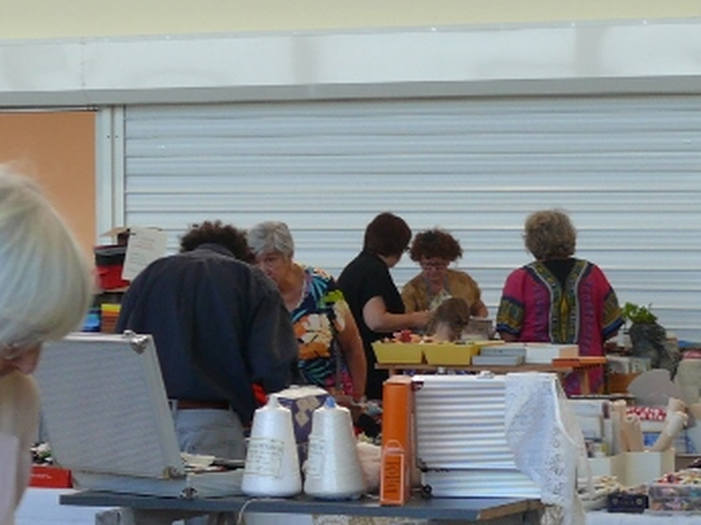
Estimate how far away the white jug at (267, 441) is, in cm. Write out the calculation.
Endpoints: (272, 398), (271, 496)
Physical span ≈ 17.0 cm
Span in pixels = √((272 - 271)² + (496 - 398)²) = 98 px
Focal length ≈ 1920 px
Distance from the camera = focal length × physical span / span in pixels = 1920 × 17.0 / 98 = 333.1 cm
